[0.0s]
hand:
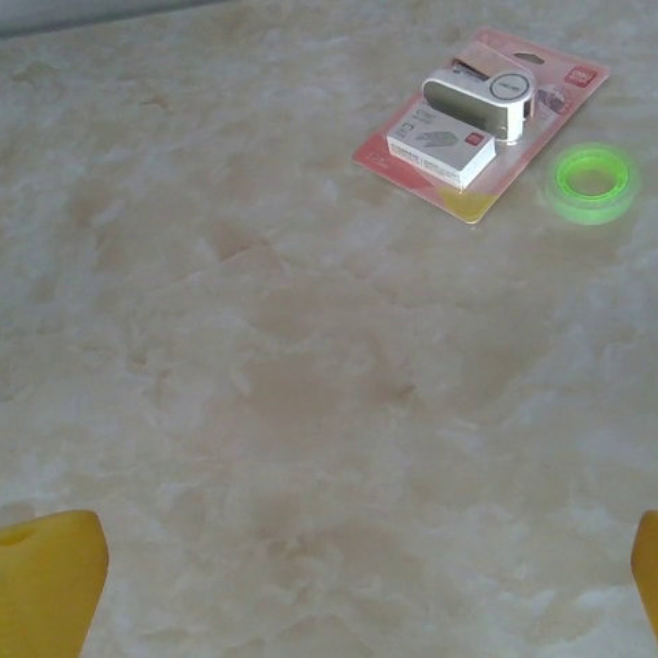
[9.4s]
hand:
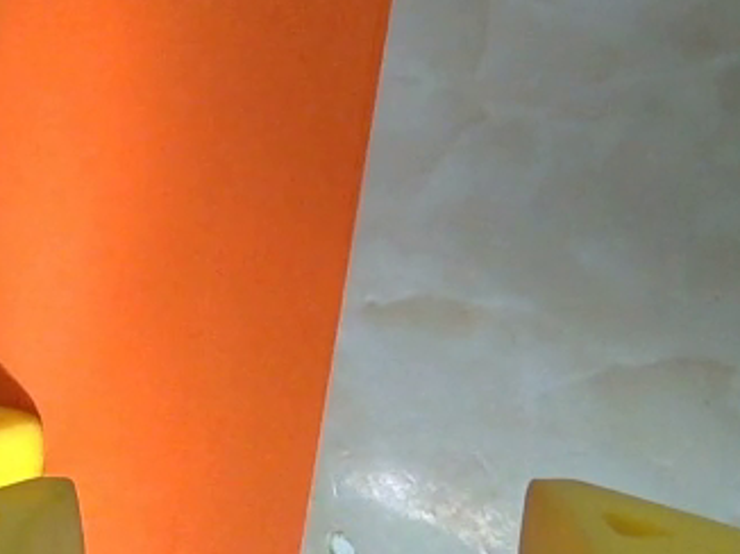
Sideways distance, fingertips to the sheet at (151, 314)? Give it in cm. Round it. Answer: left by 3
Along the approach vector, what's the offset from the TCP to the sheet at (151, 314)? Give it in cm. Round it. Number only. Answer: 7
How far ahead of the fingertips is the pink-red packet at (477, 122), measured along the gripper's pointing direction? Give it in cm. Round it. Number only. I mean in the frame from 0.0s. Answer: 27
